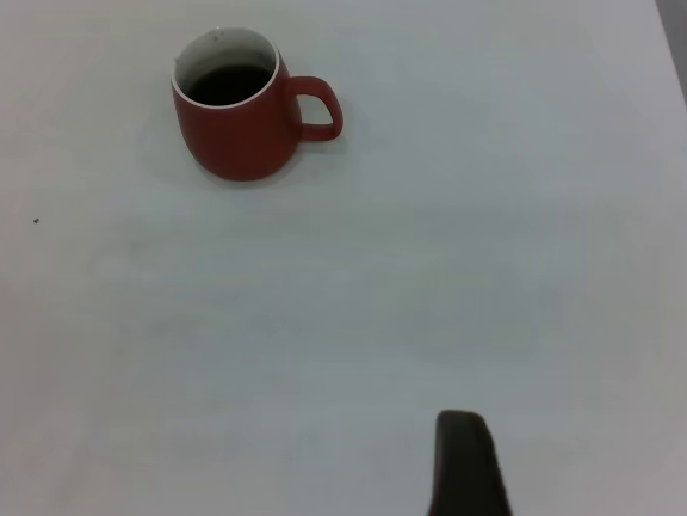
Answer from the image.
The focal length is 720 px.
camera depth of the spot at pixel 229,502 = 46 cm.
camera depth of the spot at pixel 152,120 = 61 cm.
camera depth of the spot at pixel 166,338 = 51 cm.
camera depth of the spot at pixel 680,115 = 60 cm.
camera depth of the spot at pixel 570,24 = 66 cm.
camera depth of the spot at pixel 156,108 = 62 cm.
